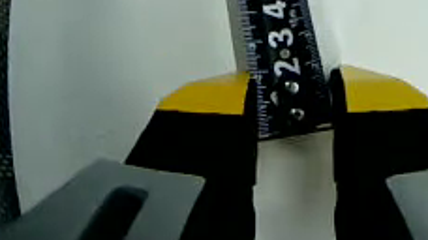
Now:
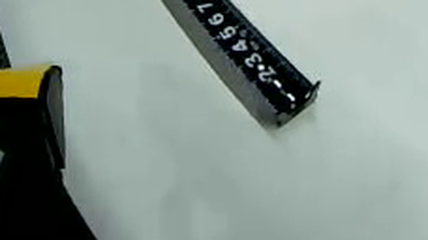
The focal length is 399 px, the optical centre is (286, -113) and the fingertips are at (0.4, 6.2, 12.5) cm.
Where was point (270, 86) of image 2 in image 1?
[279, 87]
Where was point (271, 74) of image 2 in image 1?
[292, 70]
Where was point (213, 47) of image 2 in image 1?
out of view
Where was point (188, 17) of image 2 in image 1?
out of view
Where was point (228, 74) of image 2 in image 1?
[242, 36]
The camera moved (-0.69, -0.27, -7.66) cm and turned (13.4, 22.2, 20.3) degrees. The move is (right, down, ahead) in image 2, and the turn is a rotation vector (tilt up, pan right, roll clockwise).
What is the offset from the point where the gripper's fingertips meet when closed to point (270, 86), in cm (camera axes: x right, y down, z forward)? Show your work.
In image 1: (279, 87)
Lens distortion: noticeable, but triangulation still works here
Corrected for the turn = (279, 87) rotated by (-13.4, -22.2, -20.3) degrees = (212, 254)
Shift in y = 254 - 86 = 168 px
Pixels from centre = 254 - (-113) = 367 px
Depth = (focal length · move down - pixels from centre · move ahead) / shift = (399 · (-0.27) - 367 · (-7.66)) / 168 = (-107.73 - (-2811.22)) / 168 = 2703.49 / 168 = 16.1 cm
Right of the camera ≈ -0.7 cm
Down from the camera ≈ 8.9 cm
From the fingertips = (right, down, depth) - fingertips = (-0.7, 8.9, 16.1) - (0.4, 6.2, 12.5) = (-1.1, 2.7, 3.6) cm
If I closed now, would that point be between the fingertips? no
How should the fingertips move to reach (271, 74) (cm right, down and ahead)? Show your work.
In image 1: (292, 70)
Lens distortion: noticeable, but triangulation still works here
Corrected for the turn = (292, 70) rotated by (-13.4, -22.2, -20.3) degrees = (220, 222)
Shift in y = 222 - 74 = 148 px
Pixels from centre = 222 - (-113) = 335 px
Depth = (focal length · move down - pixels from centre · move ahead) / shift = (399 · (-0.27) - 335 · (-7.66)) / 148 = (-107.73 - (-2566.1)) / 148 = 2458.37 / 148 = 16.6 cm
Right of the camera ≈ -0.7 cm
Down from the camera ≈ 8.4 cm
From the fingertips = (right, down, depth) - fingertips = (-0.7, 8.4, 16.6) - (0.4, 6.2, 12.5) = (-1.1, 2.2, 4.1) cm
If I closed now, would that point be between the fingertips? no
